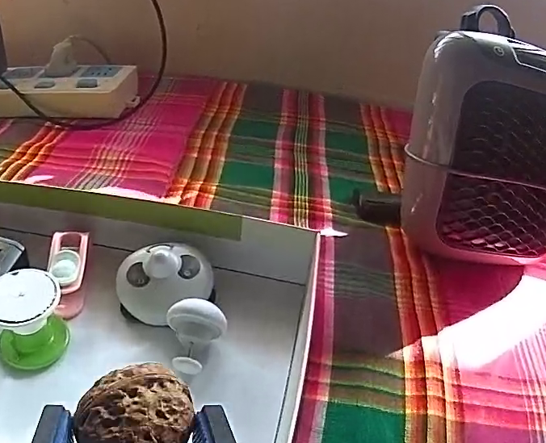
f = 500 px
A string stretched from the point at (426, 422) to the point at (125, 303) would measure 15 centimeters.
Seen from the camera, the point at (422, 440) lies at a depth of 19 centimeters.
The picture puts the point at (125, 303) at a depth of 22 centimeters.
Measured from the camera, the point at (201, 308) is 20 centimeters away.
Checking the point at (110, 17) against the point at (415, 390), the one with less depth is the point at (415, 390).
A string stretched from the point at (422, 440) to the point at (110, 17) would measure 47 centimeters.
